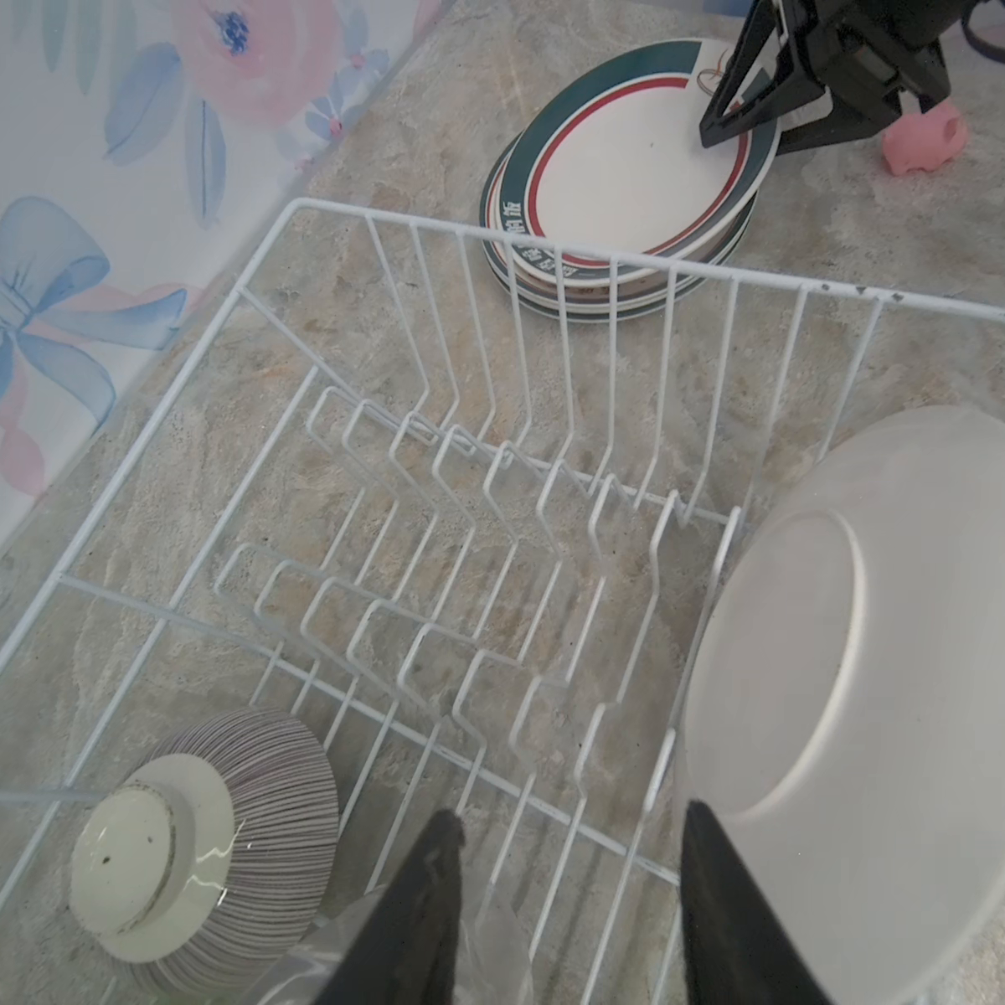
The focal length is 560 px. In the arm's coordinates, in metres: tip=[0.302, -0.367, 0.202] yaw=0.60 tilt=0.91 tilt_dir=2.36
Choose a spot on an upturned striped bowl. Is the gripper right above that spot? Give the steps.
Upturned striped bowl: pixel (255, 817)
Going straight down, the gripper lands at: (647, 807)
Offset right in the image ≈ -0.155 m
Offset up in the image ≈ -0.002 m
Image right, in the arm's axes = (cos(yaw), sin(yaw)) = (cos(0.60), sin(0.60)) = (0.825, 0.565)
Image up, in the arm's axes = (-sin(yaw), cos(yaw)) = (-0.565, 0.825)
Move = offset right · image right + offset up · image up = -0.155 · (0.825, 0.565) + (-0.002) · (-0.565, 0.825) = (-0.127, -0.089) m
Goal = tip + move = (0.302, -0.367) + (-0.127, -0.089) = (0.175, -0.456) m
Length of the move = √((-0.127)² + (-0.089)²) = 0.155 m
Lined up (within 0.02 m)? 0.155 ≥ 0.02, so no
